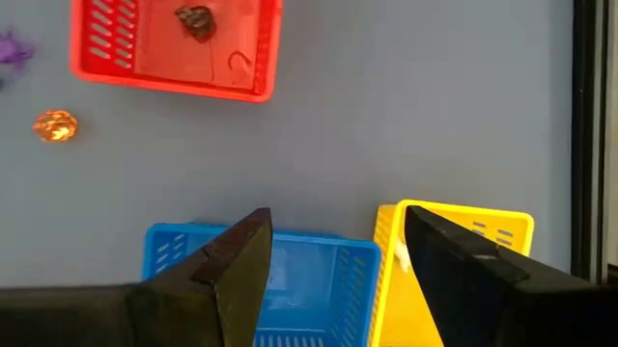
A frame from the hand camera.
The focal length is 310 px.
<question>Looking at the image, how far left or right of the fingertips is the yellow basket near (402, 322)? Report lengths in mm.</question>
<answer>right: 75</answer>
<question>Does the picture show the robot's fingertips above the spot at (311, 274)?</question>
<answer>yes</answer>
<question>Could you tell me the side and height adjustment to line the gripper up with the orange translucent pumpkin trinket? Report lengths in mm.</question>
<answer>left: 185 and up: 10</answer>
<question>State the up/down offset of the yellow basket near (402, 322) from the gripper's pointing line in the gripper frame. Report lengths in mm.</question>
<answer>down: 172</answer>
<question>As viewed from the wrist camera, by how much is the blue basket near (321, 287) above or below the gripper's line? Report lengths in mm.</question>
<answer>down: 131</answer>
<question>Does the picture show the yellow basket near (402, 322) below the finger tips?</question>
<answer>yes</answer>
